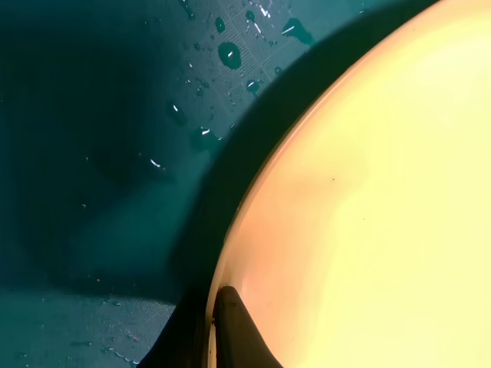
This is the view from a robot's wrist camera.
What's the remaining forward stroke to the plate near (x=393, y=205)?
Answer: Approximately 20 mm
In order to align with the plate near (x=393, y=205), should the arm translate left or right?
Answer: Right
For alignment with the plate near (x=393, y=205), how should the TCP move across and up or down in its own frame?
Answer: Right: 58 mm and up: 21 mm
